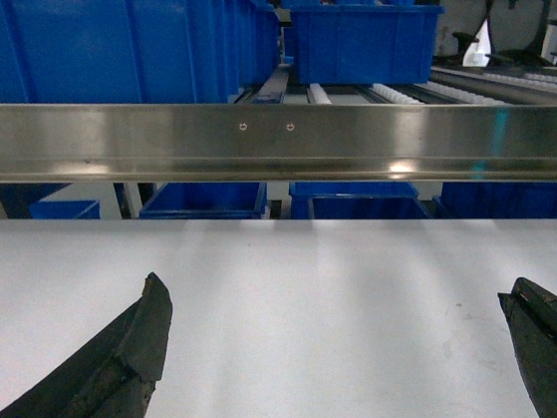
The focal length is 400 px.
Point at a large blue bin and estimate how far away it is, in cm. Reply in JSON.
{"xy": [341, 49], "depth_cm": 94.2}
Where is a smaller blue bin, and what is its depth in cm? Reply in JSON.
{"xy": [237, 201], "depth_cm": 162.6}
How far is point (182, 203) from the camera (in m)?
1.560
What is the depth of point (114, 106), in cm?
46.6
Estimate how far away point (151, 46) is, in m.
0.458
